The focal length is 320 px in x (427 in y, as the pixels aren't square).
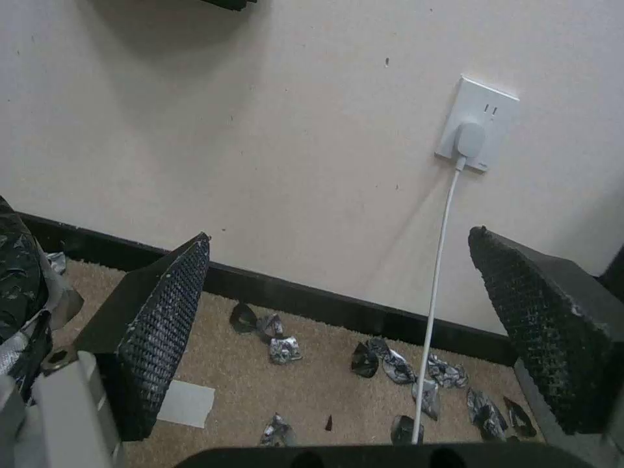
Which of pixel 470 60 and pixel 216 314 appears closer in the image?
pixel 470 60

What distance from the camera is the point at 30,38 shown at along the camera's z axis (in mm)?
452

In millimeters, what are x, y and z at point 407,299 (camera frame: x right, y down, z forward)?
(195, 96, 638)

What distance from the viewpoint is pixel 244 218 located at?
572 millimetres

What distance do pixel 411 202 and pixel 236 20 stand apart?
34.9 centimetres

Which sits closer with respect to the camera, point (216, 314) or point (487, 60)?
point (487, 60)

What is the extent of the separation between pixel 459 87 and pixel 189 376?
53.2 cm

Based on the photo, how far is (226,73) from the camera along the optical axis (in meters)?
0.463

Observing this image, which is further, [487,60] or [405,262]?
[405,262]

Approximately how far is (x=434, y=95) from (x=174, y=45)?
0.382m

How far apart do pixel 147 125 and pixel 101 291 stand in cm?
25.0

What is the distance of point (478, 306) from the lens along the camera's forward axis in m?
0.633

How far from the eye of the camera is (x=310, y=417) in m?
0.522

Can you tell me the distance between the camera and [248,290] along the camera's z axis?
62.3 centimetres

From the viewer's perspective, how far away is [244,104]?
18.99 inches

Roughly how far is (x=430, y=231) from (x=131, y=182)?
0.535 m

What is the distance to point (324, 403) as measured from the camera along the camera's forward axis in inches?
21.38

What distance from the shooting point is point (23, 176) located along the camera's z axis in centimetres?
54.9

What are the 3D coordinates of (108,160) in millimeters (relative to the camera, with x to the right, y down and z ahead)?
(-346, -98, 532)

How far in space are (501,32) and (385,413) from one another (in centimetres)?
48.4

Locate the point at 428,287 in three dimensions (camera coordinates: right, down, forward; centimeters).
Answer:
(22.9, 7.5, 61.9)
